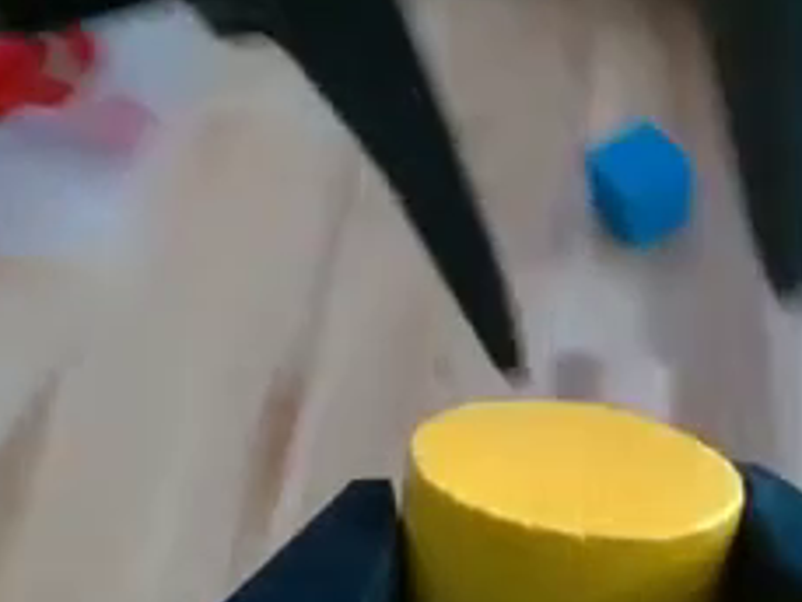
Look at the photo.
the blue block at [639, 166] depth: 424 mm.
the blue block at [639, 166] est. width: 39 mm.
